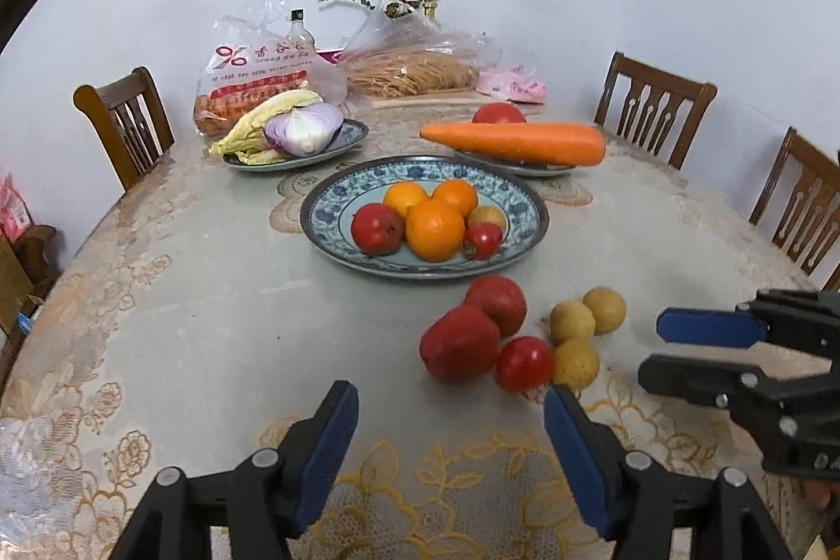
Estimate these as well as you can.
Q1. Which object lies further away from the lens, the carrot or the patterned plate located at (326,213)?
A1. The carrot

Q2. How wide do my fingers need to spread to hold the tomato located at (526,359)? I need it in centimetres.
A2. About 2.4 cm

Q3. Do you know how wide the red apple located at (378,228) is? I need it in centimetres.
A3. About 3.2 cm

